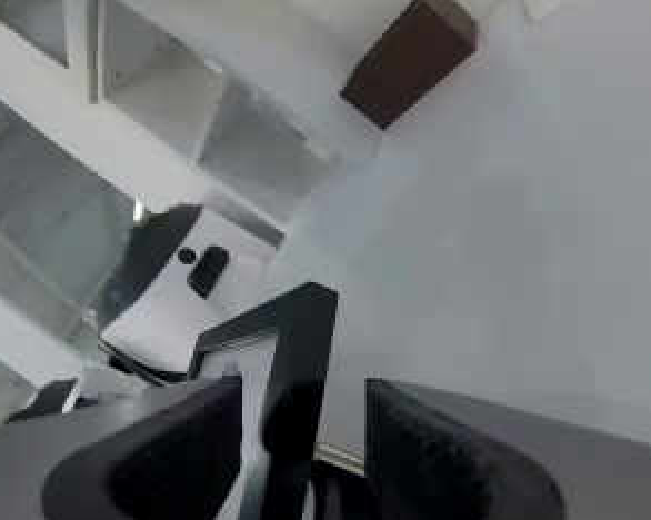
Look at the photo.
closer to camera (the spot at pixel (61,270) vs the spot at pixel (52,192)): The spot at pixel (52,192).
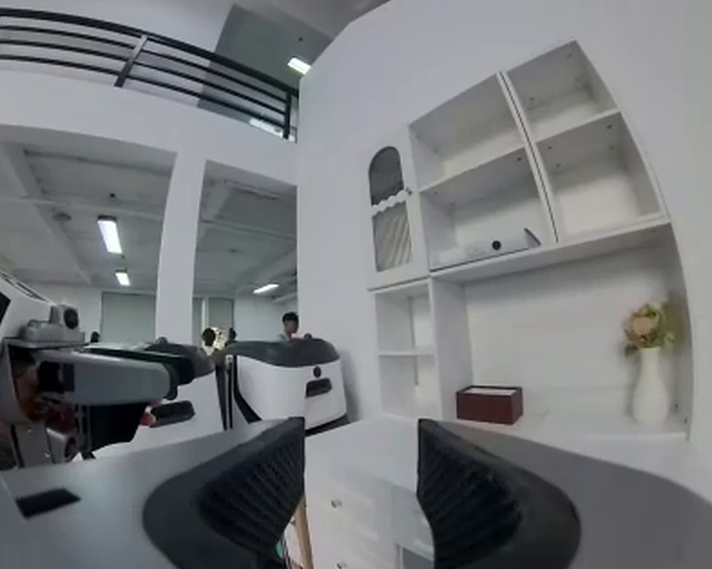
closer to camera (the spot at pixel (278,122) vs the spot at pixel (372,185)): The spot at pixel (372,185).
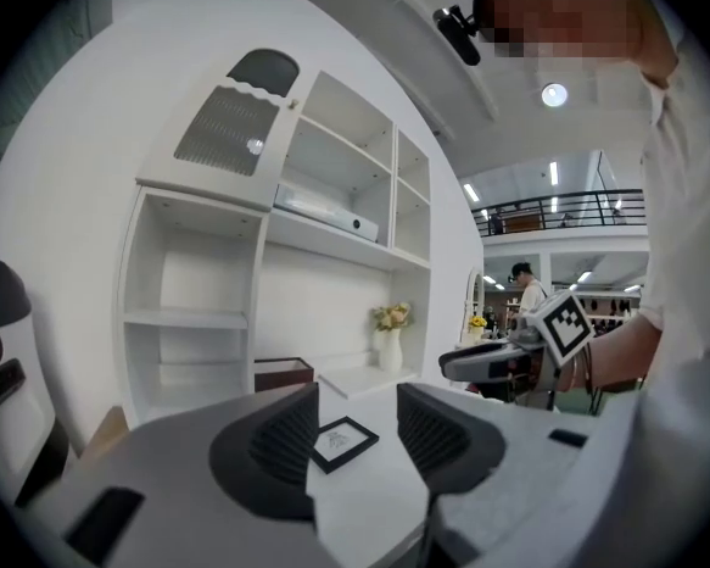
closer to camera (the spot at pixel (272,133) vs the spot at pixel (499,283)): The spot at pixel (272,133).
